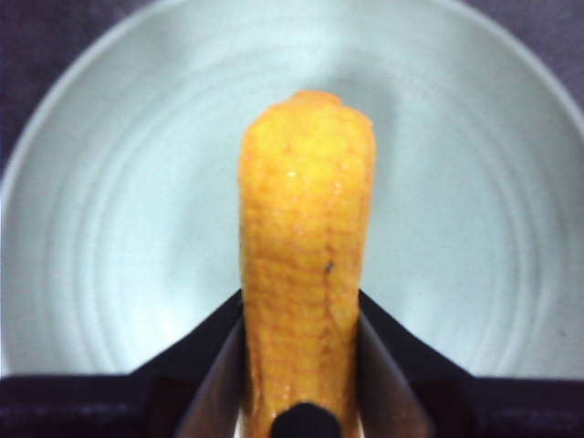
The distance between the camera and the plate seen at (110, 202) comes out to 5.8 inches.
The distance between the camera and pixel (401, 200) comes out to 5.9 inches.
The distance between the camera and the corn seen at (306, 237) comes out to 3.6 inches.
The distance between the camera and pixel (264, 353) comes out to 3.8 inches.
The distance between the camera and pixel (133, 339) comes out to 5.9 inches.
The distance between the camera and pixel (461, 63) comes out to 5.4 inches.
